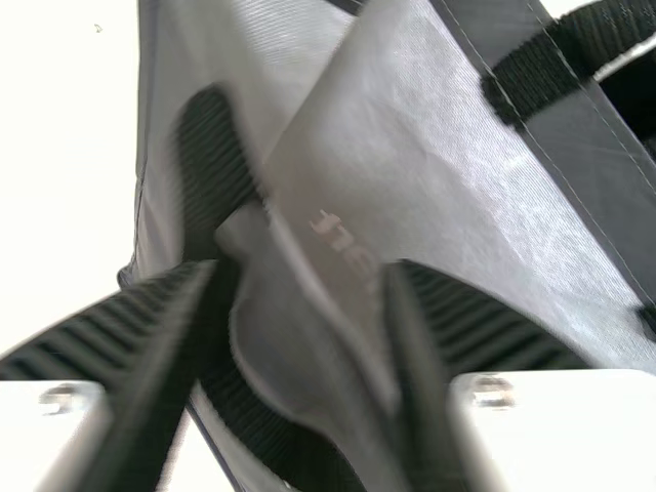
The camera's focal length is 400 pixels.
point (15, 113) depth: 16.7 inches
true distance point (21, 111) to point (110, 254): 7.2 inches
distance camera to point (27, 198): 15.8 inches
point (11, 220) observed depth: 15.3 inches
